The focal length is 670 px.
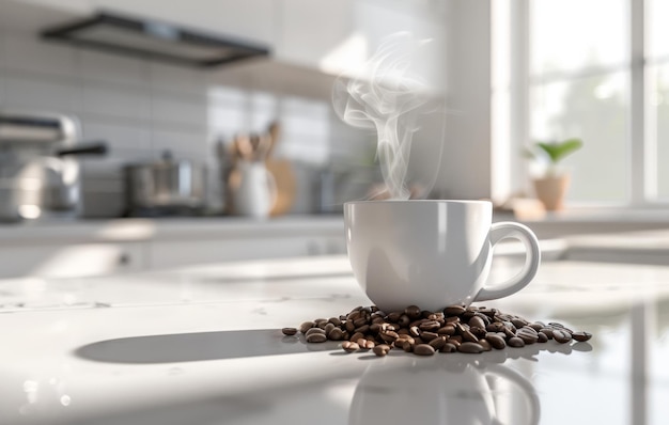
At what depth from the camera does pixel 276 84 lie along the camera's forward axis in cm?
348

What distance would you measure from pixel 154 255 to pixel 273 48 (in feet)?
3.72

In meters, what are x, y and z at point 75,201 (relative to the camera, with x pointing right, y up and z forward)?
(-0.94, 0.04, 2.42)

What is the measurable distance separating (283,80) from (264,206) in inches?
33.9

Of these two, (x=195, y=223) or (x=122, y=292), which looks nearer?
(x=122, y=292)

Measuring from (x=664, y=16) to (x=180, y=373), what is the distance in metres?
3.53

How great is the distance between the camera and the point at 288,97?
140 inches

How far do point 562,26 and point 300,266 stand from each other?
3.07 metres

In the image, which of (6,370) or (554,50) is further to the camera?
(554,50)

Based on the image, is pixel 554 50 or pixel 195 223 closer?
pixel 195 223

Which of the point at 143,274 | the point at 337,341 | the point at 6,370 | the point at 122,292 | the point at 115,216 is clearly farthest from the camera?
the point at 115,216

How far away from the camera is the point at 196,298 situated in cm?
79

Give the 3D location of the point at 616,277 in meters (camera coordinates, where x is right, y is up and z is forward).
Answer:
(0.44, -0.10, 1.05)

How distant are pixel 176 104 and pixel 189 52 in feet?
1.00

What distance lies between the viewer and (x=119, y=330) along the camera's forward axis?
564mm

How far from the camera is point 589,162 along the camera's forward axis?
3.57m

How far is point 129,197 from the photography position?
2.76 m

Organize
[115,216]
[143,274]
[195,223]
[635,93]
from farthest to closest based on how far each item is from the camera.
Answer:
[635,93], [115,216], [195,223], [143,274]

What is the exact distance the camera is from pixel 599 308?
0.72 metres

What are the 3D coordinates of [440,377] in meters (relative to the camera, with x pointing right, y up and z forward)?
(0.07, -0.10, 0.41)

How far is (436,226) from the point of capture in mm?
556

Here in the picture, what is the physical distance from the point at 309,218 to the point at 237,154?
0.44m

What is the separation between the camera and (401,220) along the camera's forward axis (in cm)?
56
